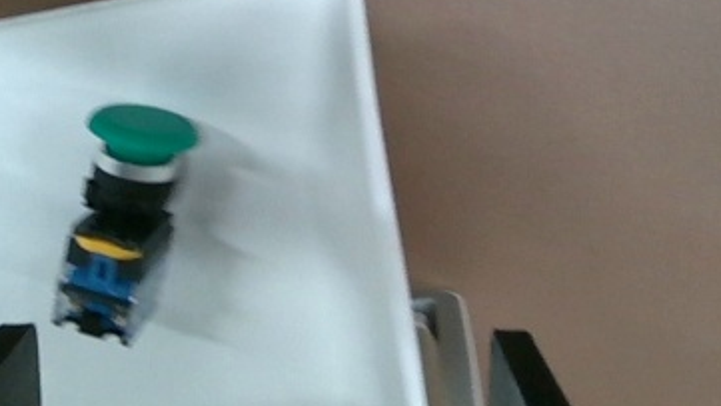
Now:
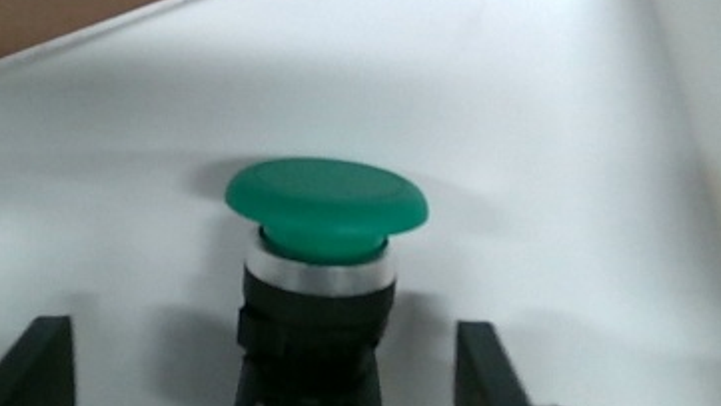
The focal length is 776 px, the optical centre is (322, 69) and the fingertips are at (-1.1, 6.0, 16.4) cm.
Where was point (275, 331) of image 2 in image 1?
[94, 194]
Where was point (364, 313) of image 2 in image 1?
[152, 191]
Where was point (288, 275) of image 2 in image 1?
[113, 166]
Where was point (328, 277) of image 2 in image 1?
[135, 170]
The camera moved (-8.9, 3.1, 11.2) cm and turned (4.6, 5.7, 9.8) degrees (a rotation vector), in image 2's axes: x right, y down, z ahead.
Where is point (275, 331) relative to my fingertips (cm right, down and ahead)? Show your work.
Match in image 1: (94, 194)
Lens distortion: small
Without the rotation = (94, 194) rotated by (-4.6, -5.7, -9.8) degrees = (34, 310)
Shift in x = 34 - 275 = -241 px
Pixels from centre = 34 - 322 = -288 px
Depth = (focal length · move right - pixels from centre · move ahead) / shift = (776 · (-8.9) - (-288) · 11.2) / (-241) = (-6906.4 - (-3225.6)) / (-241) = -3680.8 / (-241) = 15.3 cm
Right of the camera = (x - centre x) · depth / focal length = (275 - 322) · 15.3 / 776 = -0.9 cm
Down from the camera = (y - centre y) · depth / focal length = (331 - 69) · 15.3 / 776 = 5.2 cm
Offset = (right, down, depth) - fingertips = (-0.9, 5.2, 15.3) - (-1.1, 6.0, 16.4) = (0.2, -0.8, -1.1) cm
Between the fingers? yes
